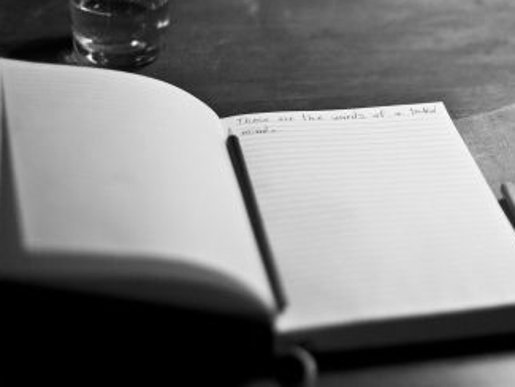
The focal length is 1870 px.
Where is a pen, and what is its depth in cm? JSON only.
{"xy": [255, 216], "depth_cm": 95.4}
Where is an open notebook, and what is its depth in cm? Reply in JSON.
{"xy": [203, 237], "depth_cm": 87.9}
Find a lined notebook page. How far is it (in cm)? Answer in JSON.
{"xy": [381, 218], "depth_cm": 95.7}
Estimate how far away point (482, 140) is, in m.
1.061
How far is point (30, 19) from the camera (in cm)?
119.4
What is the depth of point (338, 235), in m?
0.942
